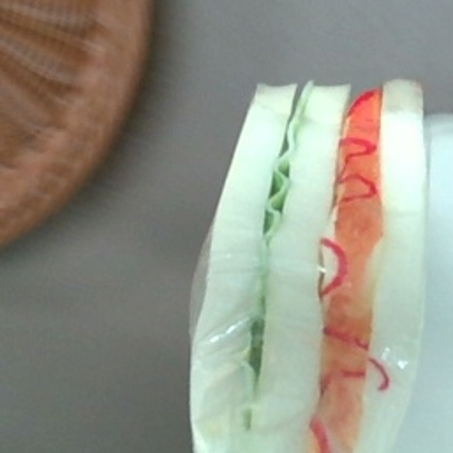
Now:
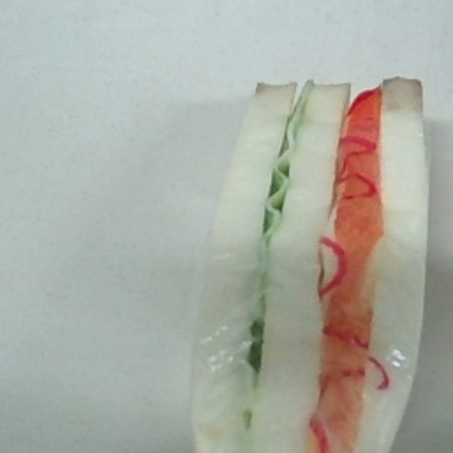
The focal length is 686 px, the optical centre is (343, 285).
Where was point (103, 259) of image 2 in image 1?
out of view
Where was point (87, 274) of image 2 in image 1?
out of view
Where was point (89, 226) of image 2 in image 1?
out of view
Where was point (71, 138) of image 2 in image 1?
out of view
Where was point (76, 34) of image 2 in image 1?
out of view
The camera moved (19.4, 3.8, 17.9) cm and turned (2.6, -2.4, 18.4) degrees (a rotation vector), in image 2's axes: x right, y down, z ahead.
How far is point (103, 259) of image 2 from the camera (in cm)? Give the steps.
Same point in image 1: out of view, so can't triangulate
Depth by eye ≈ 23.5 cm
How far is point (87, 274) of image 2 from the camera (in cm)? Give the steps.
Same point in image 1: out of view, so can't triangulate
Depth by eye ≈ 23.6 cm
